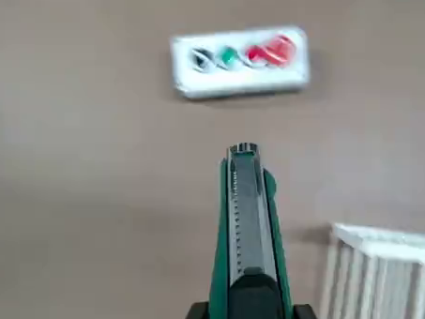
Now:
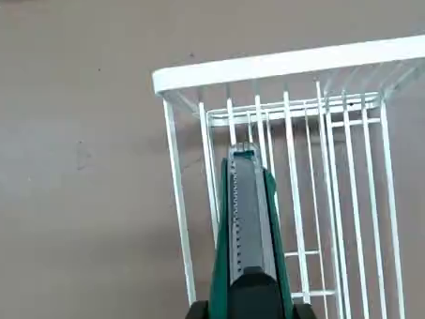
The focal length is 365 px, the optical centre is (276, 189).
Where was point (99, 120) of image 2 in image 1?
hidden
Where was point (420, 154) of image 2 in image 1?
out of view
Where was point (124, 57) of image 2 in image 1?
[283, 167]
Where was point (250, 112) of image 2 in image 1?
[363, 231]
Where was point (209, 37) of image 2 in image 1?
[346, 169]
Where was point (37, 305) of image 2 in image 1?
out of view
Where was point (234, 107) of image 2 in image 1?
[351, 223]
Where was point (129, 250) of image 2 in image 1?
hidden
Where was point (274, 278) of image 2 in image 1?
on the gripper
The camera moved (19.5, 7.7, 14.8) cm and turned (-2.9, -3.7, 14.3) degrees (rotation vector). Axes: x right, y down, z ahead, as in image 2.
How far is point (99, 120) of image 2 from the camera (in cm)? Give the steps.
Same point in image 1: hidden, so can't triangulate
Estimated depth ~ 39.0 cm
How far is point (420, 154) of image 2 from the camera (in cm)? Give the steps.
Same point in image 1: out of view, so can't triangulate
Estimated depth ~ 38.2 cm
